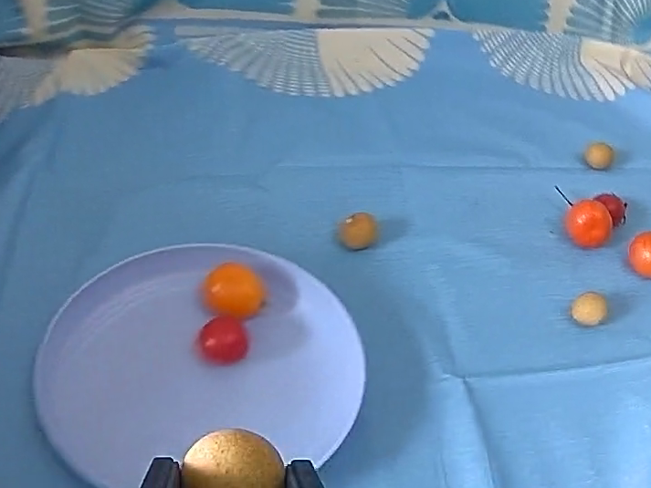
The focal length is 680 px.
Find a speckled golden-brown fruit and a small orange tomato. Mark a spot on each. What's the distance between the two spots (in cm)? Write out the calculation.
Speckled golden-brown fruit: at (232, 469), depth ~ 13.6 cm
Small orange tomato: at (232, 288), depth ~ 42.7 cm
Gap in the image plane ~ 4.7 cm
Depth gap = 42.7 - 13.6 = 29.1 cm
Total distance = sqrt(gap in the image plane**2 + depth gap**2) = sqrt(4.7**2 + 29.1**2) = 29.5 cm
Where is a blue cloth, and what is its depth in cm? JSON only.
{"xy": [74, 185], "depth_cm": 52.8}
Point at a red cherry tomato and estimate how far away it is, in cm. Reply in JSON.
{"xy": [221, 337], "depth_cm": 40.6}
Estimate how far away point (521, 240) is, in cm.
48.7
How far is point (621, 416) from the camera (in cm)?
38.1
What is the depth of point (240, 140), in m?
0.565
